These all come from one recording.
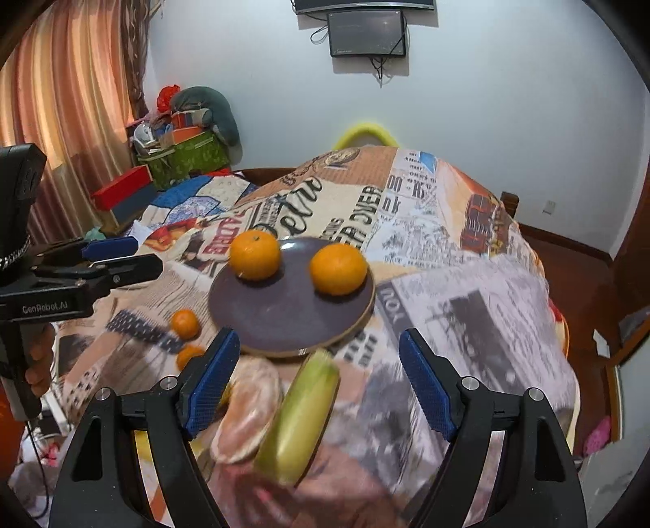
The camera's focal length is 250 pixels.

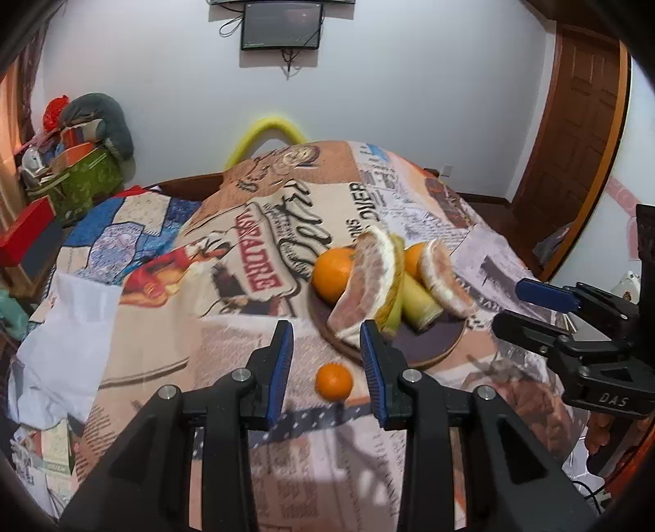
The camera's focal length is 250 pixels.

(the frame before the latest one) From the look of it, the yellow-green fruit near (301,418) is 16 cm from the camera.
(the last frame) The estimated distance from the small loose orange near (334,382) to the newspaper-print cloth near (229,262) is 20 cm.
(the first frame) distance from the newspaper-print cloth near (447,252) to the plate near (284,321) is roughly 26 cm
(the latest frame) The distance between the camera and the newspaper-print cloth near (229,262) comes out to 30 cm.
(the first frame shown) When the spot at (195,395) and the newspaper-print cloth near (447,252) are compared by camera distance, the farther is the newspaper-print cloth near (447,252).
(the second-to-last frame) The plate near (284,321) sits 27 cm from the camera.
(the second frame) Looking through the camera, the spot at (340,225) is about 43 cm away.
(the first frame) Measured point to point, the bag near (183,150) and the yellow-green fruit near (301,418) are 160 cm apart.
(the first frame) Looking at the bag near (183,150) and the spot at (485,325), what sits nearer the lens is the spot at (485,325).
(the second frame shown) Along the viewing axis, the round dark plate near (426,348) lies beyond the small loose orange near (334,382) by 5 cm.
